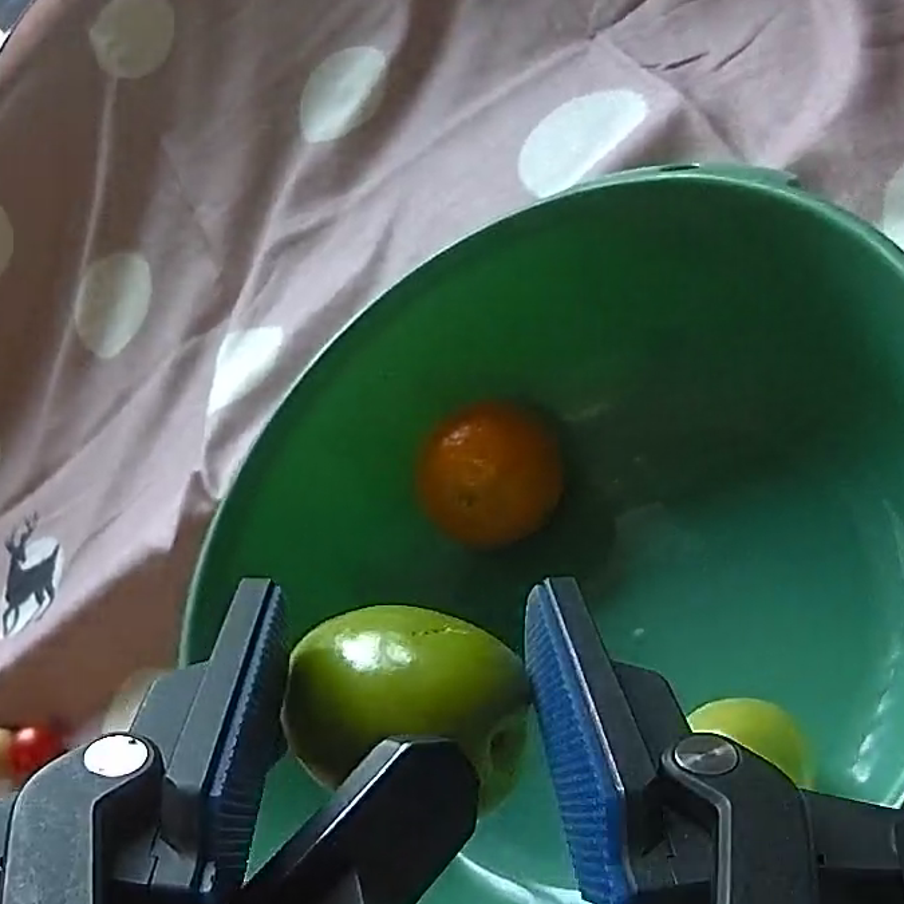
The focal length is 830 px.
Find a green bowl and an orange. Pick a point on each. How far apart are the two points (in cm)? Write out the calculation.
Green bowl: pixel (785, 512), depth ≈ 20.9 cm
Orange: pixel (488, 470), depth ≈ 24.0 cm
Difference across the image ≈ 8.1 cm
Depth difference = 24.0 - 20.9 = 3.1 cm
Distance = √(difference across the image² + depth difference²) = √(8.1² + 3.1²) = 8.7 cm
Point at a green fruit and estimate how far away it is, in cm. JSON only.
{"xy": [377, 675], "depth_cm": 10.3}
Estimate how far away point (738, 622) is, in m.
0.203
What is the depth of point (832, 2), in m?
0.306
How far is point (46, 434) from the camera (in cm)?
51.5
